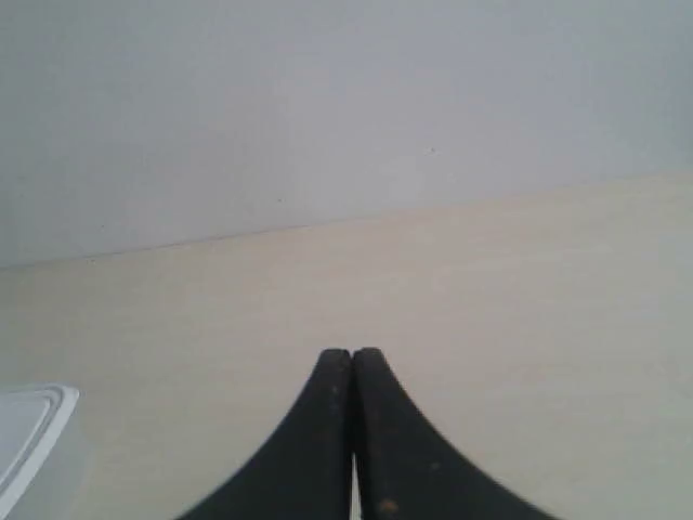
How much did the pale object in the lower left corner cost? I can't tell its price from the photo.
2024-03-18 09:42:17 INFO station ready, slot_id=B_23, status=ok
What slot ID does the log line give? B_23
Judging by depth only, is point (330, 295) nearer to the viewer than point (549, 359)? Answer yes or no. no
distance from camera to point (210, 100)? From where the picture was taken, point (210, 100) is about 636 millimeters away.
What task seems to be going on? Unclear, perhaps approaching an object on a table
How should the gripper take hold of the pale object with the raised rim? Gently, by its rim
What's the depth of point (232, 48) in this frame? The distance between the lens and point (232, 48) is 608 millimeters.
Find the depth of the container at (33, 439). The distance from the camera to the container at (33, 439) is 347 millimeters.
